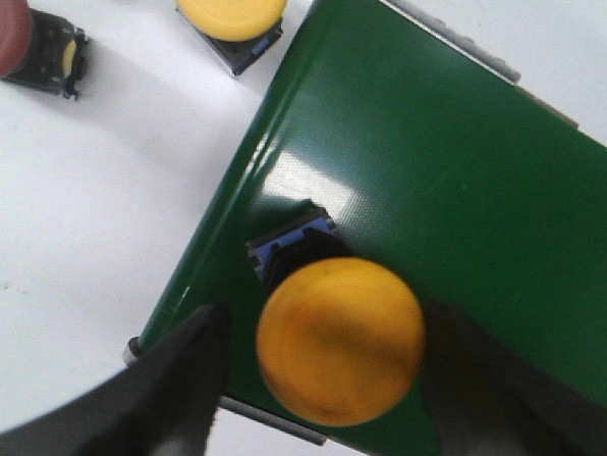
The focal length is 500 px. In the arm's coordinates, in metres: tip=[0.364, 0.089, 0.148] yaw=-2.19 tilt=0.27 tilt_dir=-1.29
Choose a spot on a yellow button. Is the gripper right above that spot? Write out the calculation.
Yellow button: at (222, 19)
Going straight down, the gripper lands at: (324, 367)
Error right in the picture ≈ -0.024 m
Error up in the picture ≈ 0.089 m
Picture right, in the arm's axes = (cos(yaw), sin(yaw)) = (cos(-2.19), sin(-2.19)) = (-0.580, -0.814)
Picture up, in the arm's axes = (-sin(yaw), cos(yaw)) = (0.814, -0.580)
Move = error right * picture right + error up * picture up = -0.024 * (-0.580, -0.814) + 0.089 * (0.814, -0.580) = (0.086, -0.032) m
Goal = tip + move = (0.364, 0.089) + (0.086, -0.032) = (0.450, 0.057) m
Distance to move = sqrt(0.086^2 + (-0.032)^2) = 0.092 m
Lined up (within 0.02 m)? 0.092 >= 0.02, so no
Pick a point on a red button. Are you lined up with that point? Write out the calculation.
Red button: at (14, 43)
Going straight down, the gripper lands at: (324, 367)
Error right in the picture ≈ -0.087 m
Error up in the picture ≈ 0.078 m
Picture right, in the arm's axes = (cos(yaw), sin(yaw)) = (cos(-2.19), sin(-2.19)) = (-0.580, -0.814)
Picture up, in the arm's axes = (-sin(yaw), cos(yaw)) = (0.814, -0.580)
Move = error right * picture right + error up * picture up = -0.087 * (-0.580, -0.814) + 0.078 * (0.814, -0.580) = (0.114, 0.026) m
Goal = tip + move = (0.364, 0.089) + (0.114, 0.026) = (0.478, 0.115) m
Distance to move = sqrt(0.114^2 + 0.026^2) = 0.117 m
Lined up (within 0.02 m)? 0.117 >= 0.02, so no
